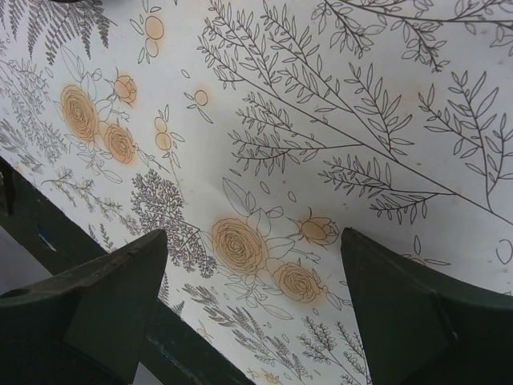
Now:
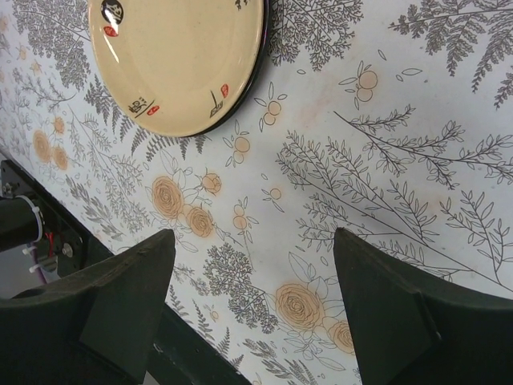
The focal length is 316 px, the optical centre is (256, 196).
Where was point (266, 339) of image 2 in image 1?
[206, 284]
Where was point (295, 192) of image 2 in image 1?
[225, 93]
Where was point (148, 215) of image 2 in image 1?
[64, 139]
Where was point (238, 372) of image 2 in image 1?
[181, 319]
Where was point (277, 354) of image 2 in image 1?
[219, 301]
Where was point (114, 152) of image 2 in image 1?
[11, 56]
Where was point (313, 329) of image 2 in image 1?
[256, 272]
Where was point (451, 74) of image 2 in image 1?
out of view
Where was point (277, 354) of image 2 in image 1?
[219, 300]
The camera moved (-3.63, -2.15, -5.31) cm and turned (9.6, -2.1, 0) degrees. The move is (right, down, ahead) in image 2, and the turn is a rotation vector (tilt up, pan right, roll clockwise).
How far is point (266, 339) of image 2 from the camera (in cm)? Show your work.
Same point in image 1: (206, 284)
Lens distortion: small
Without the rotation = (206, 284) rotated by (-9.6, 2.1, 0) degrees = (215, 344)
Shift in x = 215 − 266 = -51 px
Pixels from centre = 215 − 256 = -41 px
Depth = (focal length × move right − pixels from centre × move ahead) / shift = (316 × (-3.63) − (-41) × (-5.31)) / (-51) = (-1147.08 − 217.71) / (-51) = -1364.79 / (-51) = 26.8 cm
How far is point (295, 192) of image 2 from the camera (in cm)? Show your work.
Same point in image 1: (225, 93)
Lens distortion: small
Without the rotation = (225, 93) rotated by (-9.6, 2.1, 0) degrees = (238, 149)
Shift in x = 238 − 295 = -57 px
Pixels from centre = 238 − 256 = -18 px
Depth = (focal length × move right − pixels from centre × move ahead) / shift = (316 × (-3.63) − (-18) × (-5.31)) / (-57) = (-1147.08 − 95.58) / (-57) = -1242.66 / (-57) = 21.8 cm
